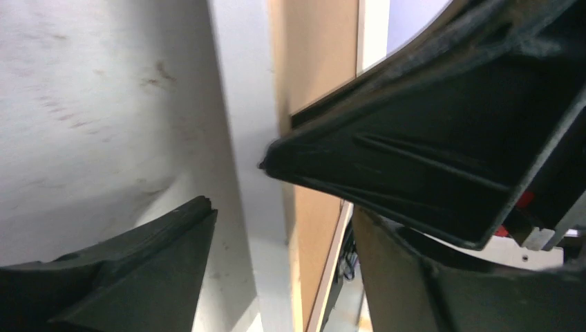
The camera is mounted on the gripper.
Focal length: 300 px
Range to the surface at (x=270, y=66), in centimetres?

10.1 cm.

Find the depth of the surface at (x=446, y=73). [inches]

3.4 in.

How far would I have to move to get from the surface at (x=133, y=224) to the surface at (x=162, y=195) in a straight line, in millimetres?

20 mm.

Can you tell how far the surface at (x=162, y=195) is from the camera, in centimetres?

15.8 cm.

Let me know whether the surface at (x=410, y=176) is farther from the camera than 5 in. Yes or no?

No.

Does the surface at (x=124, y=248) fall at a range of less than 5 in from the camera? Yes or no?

Yes.

